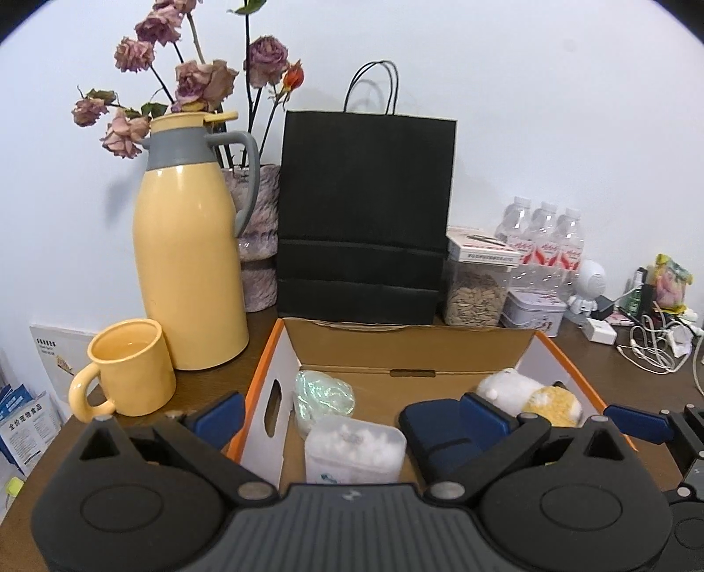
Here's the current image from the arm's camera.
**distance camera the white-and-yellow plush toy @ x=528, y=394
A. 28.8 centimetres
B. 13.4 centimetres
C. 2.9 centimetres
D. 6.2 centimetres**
A.

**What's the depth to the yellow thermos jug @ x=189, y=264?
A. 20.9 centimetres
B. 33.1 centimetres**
B.

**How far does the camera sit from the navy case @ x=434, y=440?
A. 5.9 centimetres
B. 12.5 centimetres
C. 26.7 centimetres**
C.

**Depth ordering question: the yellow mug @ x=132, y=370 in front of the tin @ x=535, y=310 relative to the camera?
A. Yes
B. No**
A.

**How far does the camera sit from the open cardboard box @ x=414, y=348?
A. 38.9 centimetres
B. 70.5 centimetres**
A.

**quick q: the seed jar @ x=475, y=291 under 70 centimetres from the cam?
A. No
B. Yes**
B.

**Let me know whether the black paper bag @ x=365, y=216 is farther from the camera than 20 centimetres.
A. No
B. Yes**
B.

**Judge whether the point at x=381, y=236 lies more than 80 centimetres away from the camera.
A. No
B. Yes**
A.

